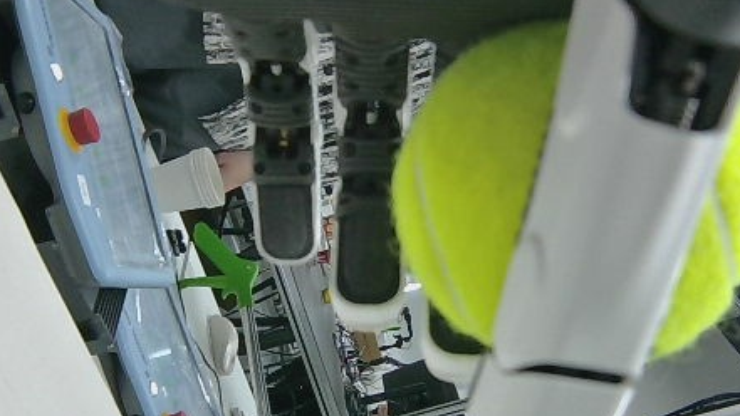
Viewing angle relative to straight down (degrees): 88
